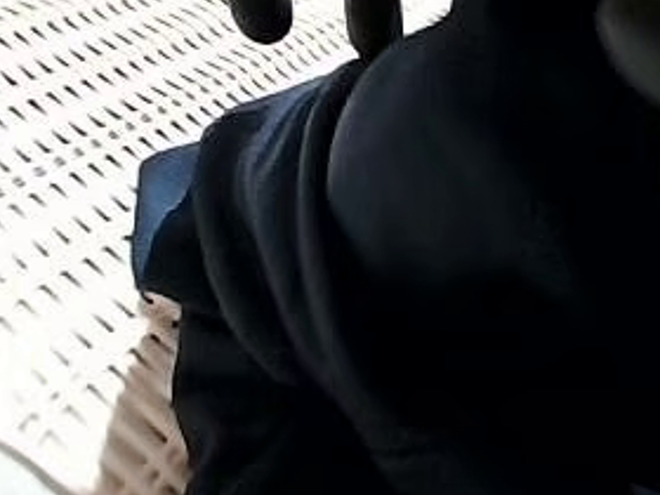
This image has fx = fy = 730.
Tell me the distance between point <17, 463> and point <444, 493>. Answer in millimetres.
~85 millimetres

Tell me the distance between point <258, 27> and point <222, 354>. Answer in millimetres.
~71 millimetres

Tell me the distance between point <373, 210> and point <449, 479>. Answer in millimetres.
~41 millimetres

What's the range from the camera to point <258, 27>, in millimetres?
~163 millimetres

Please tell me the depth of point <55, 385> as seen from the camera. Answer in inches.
~6.6 inches

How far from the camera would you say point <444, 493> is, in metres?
~0.108 metres

